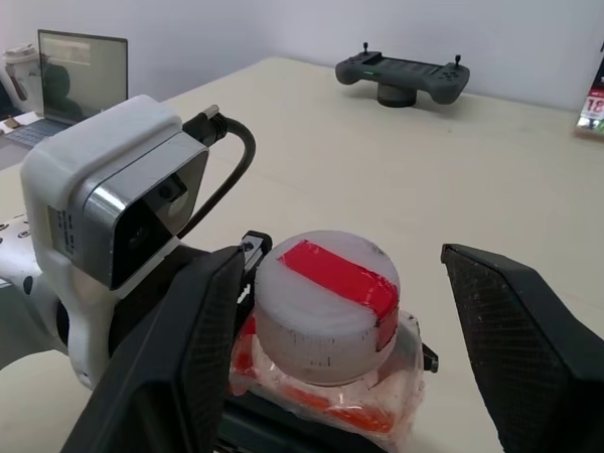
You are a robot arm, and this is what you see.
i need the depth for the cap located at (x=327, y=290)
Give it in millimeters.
Approximately 102 mm.

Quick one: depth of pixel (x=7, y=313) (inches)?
About 6.8 in.

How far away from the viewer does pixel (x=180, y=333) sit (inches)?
Looks like 2.5 in.

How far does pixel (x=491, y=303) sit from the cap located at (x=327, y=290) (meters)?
Estimated: 0.039 m.

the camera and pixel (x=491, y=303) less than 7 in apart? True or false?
True.

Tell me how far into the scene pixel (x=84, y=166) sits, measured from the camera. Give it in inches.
4.0 in from the camera.

